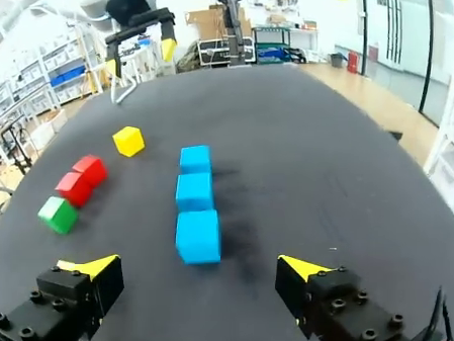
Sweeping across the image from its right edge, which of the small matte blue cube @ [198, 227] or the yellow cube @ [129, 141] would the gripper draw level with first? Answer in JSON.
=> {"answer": "the small matte blue cube"}
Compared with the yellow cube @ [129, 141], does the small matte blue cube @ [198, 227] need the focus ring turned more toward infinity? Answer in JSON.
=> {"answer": "no"}
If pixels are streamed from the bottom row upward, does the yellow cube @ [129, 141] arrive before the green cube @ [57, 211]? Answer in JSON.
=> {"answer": "no"}
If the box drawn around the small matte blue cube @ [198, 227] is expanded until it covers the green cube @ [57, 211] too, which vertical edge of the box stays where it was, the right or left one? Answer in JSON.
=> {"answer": "right"}
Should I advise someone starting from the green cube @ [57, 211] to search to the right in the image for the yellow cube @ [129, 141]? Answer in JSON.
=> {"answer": "yes"}
